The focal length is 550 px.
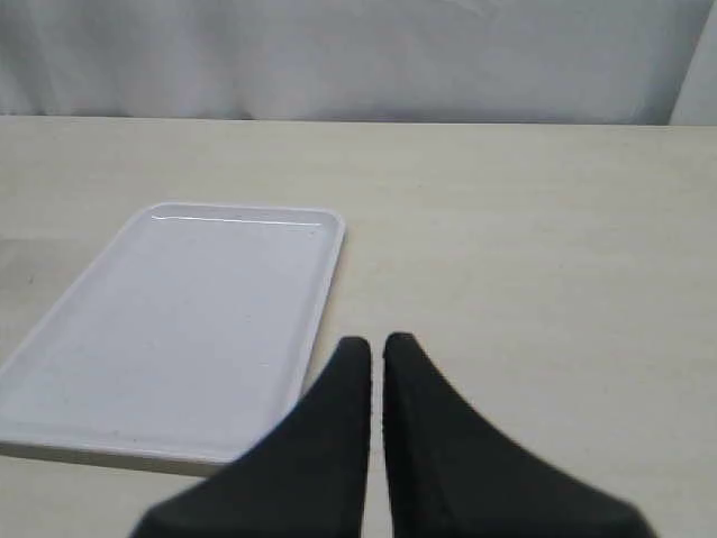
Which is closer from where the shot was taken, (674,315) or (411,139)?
(674,315)

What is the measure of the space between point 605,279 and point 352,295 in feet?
0.661

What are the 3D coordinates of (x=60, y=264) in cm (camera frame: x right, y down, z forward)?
(-25.3, -0.4, 47.4)

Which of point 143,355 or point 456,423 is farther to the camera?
point 143,355

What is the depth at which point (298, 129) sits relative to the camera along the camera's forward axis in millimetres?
703

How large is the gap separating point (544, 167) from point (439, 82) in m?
0.178

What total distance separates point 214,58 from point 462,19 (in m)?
0.308

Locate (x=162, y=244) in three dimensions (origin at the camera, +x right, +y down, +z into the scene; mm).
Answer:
(-174, -22, 494)

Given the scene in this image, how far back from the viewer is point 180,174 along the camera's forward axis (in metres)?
0.608

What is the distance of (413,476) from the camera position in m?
0.071

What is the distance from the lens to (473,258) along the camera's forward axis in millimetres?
469

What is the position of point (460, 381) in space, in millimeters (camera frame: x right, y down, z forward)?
(66, 72, 362)

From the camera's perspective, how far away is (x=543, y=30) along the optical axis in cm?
63.2

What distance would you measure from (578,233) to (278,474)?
0.482 m

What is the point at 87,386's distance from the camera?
0.364 meters

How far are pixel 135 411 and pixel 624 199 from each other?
469mm

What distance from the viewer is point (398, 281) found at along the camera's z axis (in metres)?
0.446

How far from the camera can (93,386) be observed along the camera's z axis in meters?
0.364

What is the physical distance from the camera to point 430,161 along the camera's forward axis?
24.42 inches

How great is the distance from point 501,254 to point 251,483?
43.3 cm

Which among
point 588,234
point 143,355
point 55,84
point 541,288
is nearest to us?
point 143,355

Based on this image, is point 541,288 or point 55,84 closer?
point 541,288

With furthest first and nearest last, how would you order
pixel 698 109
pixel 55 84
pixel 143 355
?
pixel 55 84 → pixel 698 109 → pixel 143 355
